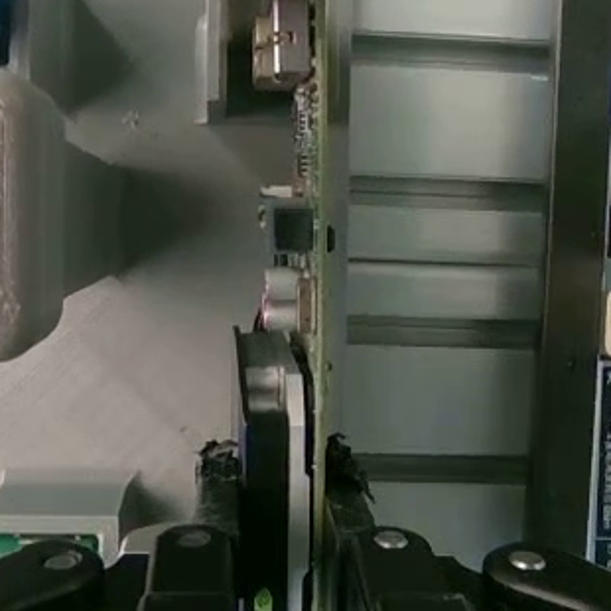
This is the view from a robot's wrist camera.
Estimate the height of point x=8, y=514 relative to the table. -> Its height is 0.9 inches.
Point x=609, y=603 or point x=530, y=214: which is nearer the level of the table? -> It's point x=530, y=214.
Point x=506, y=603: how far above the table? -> Its height is 4.9 inches.
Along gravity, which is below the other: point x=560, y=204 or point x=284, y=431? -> Point x=560, y=204 is lower.
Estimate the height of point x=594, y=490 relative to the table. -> It's 0.6 inches up.
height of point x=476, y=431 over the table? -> It's 0.0 inches up.
